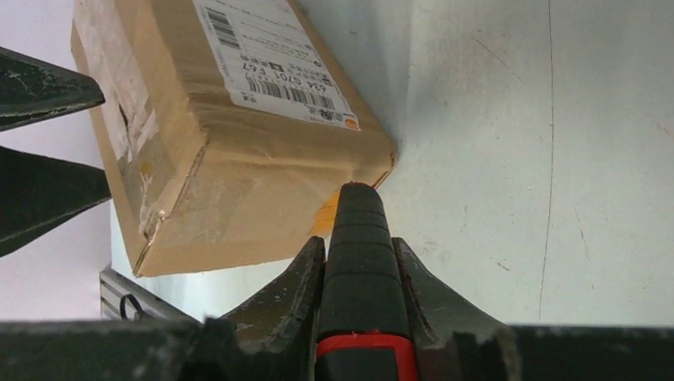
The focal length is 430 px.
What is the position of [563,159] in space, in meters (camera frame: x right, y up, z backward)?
(0.095, 0.013, -0.174)

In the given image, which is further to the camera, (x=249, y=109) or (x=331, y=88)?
(x=331, y=88)

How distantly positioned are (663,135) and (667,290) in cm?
5.6

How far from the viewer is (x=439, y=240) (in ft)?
0.73

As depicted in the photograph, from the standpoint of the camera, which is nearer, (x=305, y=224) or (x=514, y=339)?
(x=514, y=339)

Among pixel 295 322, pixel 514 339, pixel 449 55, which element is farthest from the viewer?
pixel 449 55

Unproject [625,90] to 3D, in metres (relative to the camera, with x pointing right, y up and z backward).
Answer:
(0.109, 0.038, -0.156)

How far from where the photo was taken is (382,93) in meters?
0.25

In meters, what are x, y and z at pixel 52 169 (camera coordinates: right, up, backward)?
(-0.172, 0.013, -0.267)

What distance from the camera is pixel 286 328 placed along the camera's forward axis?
0.08m

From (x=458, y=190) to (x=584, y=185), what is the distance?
6.0 centimetres

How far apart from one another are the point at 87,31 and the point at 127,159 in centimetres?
10.0

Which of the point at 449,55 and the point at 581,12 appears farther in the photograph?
the point at 449,55

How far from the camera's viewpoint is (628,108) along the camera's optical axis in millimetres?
155

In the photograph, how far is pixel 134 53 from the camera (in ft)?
0.70

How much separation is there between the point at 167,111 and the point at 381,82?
120mm

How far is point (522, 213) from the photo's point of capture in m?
0.19

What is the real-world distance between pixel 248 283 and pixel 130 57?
214 millimetres

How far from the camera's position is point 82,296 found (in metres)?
0.73

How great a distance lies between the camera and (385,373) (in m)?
0.07

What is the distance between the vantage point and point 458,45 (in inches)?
8.28

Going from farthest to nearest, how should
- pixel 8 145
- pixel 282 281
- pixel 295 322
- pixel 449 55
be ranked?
pixel 8 145, pixel 449 55, pixel 282 281, pixel 295 322

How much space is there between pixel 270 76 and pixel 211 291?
27.5cm
